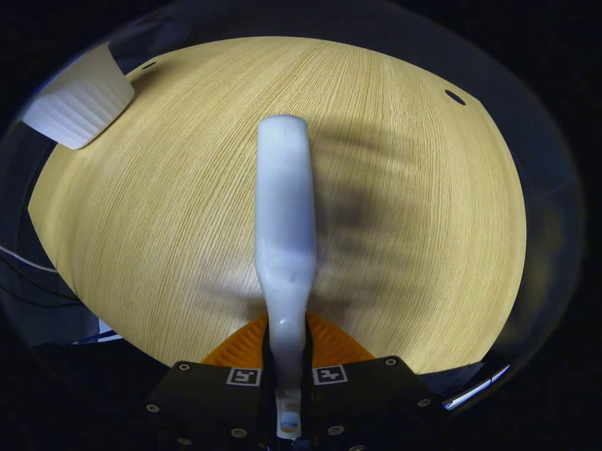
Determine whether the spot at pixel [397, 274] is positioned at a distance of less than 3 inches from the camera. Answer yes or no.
No.
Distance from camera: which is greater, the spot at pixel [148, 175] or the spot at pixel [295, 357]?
The spot at pixel [148, 175].
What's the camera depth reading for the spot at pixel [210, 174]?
5.8 inches.
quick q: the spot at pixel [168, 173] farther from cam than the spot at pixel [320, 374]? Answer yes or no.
Yes.
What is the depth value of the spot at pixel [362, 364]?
2.5 inches.
